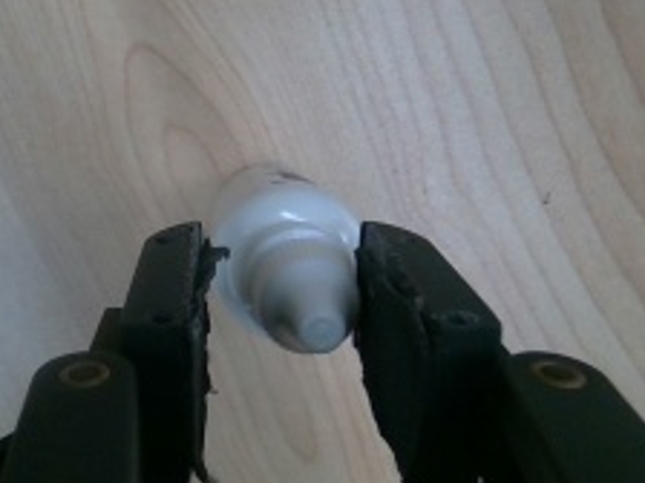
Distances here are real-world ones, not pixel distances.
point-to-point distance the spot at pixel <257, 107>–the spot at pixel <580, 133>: 86 millimeters.
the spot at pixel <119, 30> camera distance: 149 millimeters.
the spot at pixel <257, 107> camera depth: 159 millimeters.
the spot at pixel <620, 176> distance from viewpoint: 181 millimeters.
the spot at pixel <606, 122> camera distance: 176 millimeters.
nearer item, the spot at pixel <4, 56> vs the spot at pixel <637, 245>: The spot at pixel <4, 56>.
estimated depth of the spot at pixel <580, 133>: 176 millimeters.
